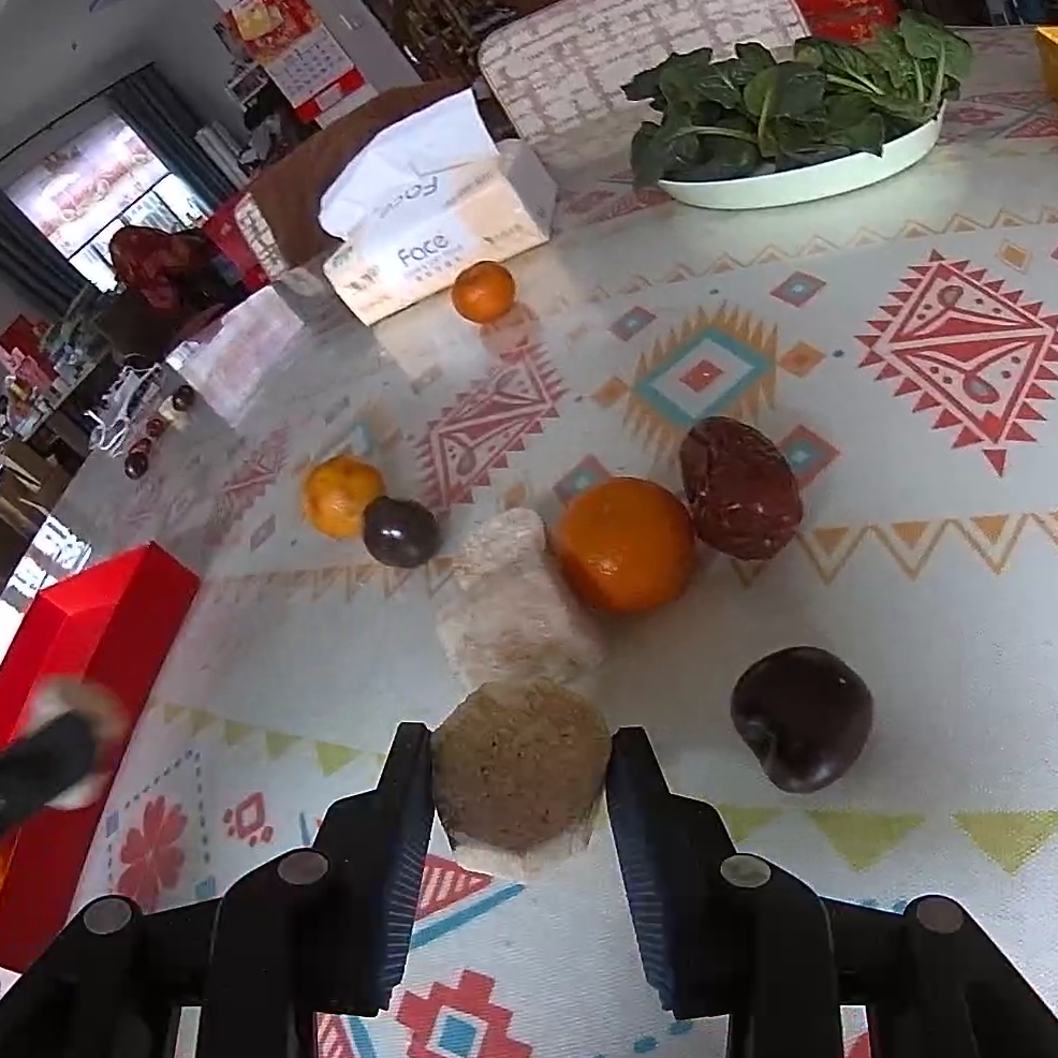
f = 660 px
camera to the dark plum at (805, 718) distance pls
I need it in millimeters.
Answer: 107 mm
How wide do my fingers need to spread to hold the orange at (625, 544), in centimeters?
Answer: 3.4 cm
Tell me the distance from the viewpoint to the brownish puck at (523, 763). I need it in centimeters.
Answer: 11.0 cm
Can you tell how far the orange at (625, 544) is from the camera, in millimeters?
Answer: 152 mm
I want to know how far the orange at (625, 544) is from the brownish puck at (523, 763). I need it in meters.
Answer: 0.062 m
